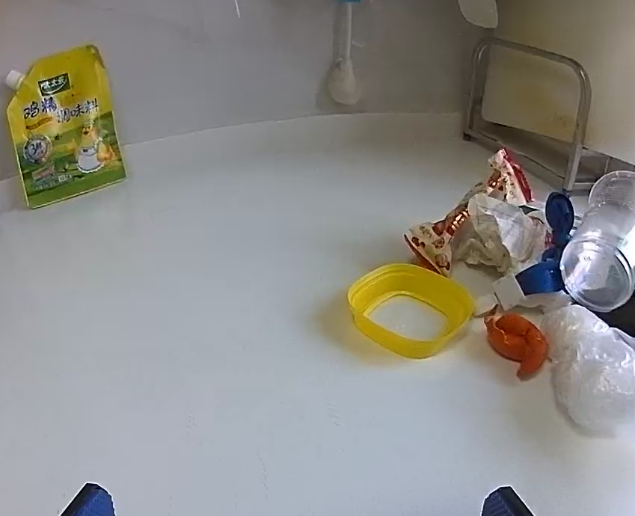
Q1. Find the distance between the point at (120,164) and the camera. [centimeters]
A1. 51

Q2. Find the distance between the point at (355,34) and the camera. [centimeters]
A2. 56

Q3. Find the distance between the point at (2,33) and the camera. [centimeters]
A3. 40

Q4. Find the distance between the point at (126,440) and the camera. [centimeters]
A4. 20

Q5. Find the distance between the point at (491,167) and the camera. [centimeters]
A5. 33

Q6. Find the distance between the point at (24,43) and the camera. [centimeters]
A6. 42

